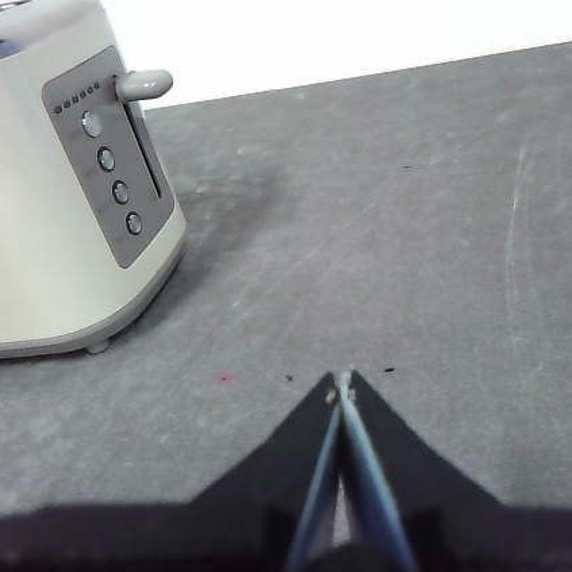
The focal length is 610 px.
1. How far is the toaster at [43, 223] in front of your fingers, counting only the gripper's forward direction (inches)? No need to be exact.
8 inches more.
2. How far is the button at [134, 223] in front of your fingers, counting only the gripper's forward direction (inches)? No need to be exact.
10 inches more.
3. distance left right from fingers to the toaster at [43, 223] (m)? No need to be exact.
Something like 0.15 metres to the left.
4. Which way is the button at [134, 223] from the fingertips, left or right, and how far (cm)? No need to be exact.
Just about 12 centimetres to the left.
